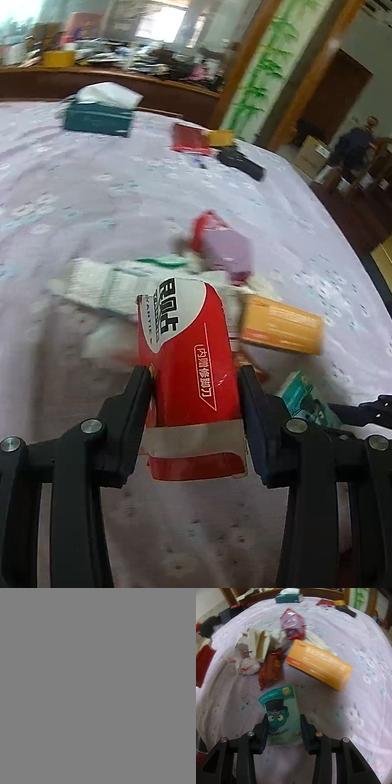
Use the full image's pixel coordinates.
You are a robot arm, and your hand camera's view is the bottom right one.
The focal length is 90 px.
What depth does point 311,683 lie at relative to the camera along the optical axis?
146 millimetres

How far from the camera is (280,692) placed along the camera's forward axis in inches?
4.08

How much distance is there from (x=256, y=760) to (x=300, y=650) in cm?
17.9

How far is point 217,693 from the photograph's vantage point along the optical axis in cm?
15.7

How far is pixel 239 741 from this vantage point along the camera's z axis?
0.060 meters

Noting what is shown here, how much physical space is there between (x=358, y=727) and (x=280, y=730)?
0.118 metres

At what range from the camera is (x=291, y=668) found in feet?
0.528

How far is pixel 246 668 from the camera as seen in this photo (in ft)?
0.452

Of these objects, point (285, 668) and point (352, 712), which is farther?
point (285, 668)

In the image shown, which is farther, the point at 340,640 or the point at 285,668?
the point at 340,640

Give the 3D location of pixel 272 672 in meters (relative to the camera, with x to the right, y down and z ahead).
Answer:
(-0.032, -0.020, 0.137)

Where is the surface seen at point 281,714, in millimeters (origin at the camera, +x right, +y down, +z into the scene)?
(-13, 31, 96)

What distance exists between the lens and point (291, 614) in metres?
0.128

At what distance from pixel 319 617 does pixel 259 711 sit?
12.81 inches

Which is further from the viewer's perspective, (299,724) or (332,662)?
(332,662)

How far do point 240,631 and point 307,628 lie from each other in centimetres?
24.6

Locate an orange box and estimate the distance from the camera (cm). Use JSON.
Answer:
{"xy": [318, 663], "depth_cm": 12.4}

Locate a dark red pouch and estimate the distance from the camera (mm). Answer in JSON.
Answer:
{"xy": [270, 666], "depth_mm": 138}

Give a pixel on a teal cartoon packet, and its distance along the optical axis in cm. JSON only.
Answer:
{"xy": [282, 708], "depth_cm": 9.8}

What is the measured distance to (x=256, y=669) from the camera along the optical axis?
5.47 inches
